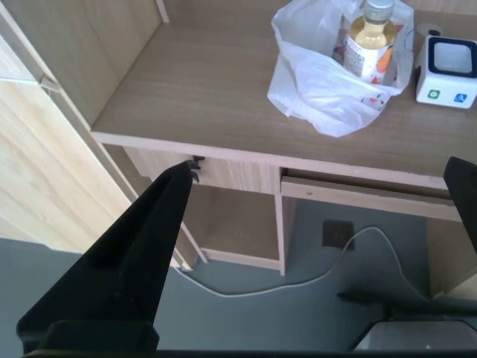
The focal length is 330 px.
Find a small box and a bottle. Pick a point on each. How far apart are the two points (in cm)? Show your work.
Small box: at (448, 61), depth ≈ 54.5 cm
Bottle: at (373, 30), depth ≈ 45.3 cm
Gap across the image ≈ 14.9 cm
Depth gap = 54.5 − 45.3 = 9.2 cm
Straight-line distance = √(gap across the image² + depth gap²) = √(14.9² + 9.2²) = 17.5 cm
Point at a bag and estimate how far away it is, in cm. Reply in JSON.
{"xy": [318, 93], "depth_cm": 48.8}
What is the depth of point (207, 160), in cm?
55.6
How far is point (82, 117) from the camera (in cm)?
51.6
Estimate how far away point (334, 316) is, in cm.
102.2
